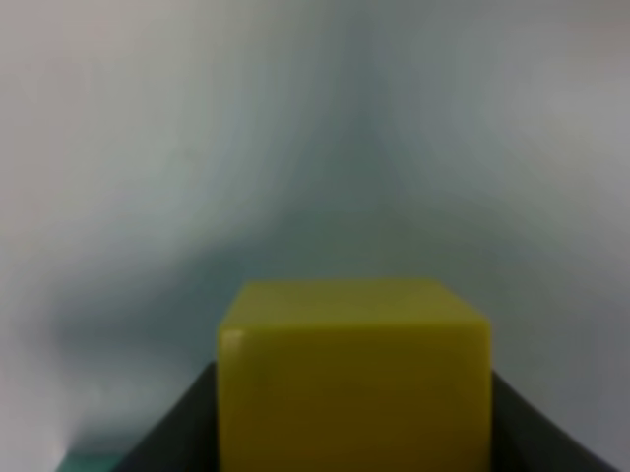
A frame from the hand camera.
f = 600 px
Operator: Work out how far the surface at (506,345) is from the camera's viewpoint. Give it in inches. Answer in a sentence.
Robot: In camera coordinates, the surface at (506,345) has a depth of 6.2 inches.
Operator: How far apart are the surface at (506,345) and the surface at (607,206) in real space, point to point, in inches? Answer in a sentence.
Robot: Going straight from the surface at (506,345) to the surface at (607,206) covers 1.7 inches.
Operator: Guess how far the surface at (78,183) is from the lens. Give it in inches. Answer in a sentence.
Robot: The camera's distance to the surface at (78,183) comes out to 5.9 inches.
